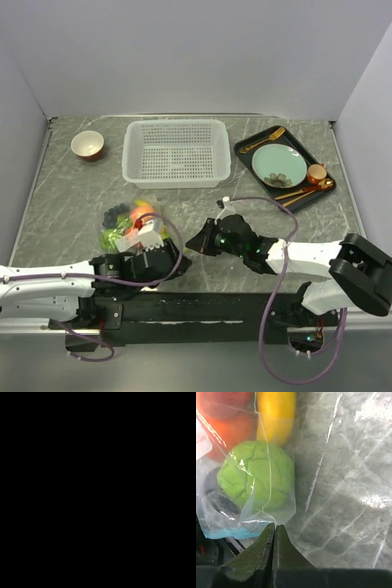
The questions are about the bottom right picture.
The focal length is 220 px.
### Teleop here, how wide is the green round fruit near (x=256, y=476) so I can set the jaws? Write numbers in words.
six centimetres

